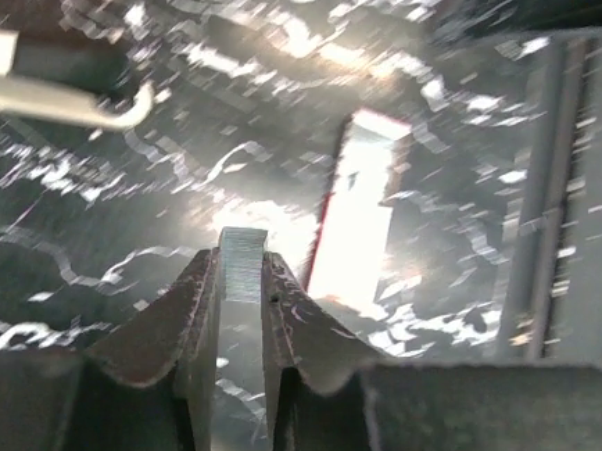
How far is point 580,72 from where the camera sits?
0.429m

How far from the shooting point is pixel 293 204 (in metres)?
0.354

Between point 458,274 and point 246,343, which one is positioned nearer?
point 246,343

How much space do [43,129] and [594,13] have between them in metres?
0.284

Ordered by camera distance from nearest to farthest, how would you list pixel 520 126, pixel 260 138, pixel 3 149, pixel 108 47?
pixel 108 47
pixel 3 149
pixel 260 138
pixel 520 126

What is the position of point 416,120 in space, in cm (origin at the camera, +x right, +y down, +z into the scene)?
(8.0, -7.4, 38.6)

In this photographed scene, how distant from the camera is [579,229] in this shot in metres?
0.414

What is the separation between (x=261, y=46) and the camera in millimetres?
358

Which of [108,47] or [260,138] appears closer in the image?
[108,47]

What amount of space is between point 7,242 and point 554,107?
0.392m

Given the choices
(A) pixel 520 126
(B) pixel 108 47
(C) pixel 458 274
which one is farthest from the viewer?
(A) pixel 520 126

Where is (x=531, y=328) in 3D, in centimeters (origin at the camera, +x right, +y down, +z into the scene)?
(16.0, 7.1, 39.7)

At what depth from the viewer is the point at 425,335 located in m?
0.372

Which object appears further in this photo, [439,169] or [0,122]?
[439,169]

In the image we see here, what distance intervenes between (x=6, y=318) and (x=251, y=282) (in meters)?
0.217

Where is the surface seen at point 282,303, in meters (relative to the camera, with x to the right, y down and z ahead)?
(-0.004, 0.015, 0.106)

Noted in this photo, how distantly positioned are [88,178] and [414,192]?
216 millimetres

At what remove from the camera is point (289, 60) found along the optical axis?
36.3 centimetres

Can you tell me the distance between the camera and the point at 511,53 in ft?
1.358

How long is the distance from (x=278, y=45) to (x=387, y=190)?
4.84 inches

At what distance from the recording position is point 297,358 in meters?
0.080

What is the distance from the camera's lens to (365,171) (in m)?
0.365

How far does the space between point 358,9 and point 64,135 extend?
220 millimetres
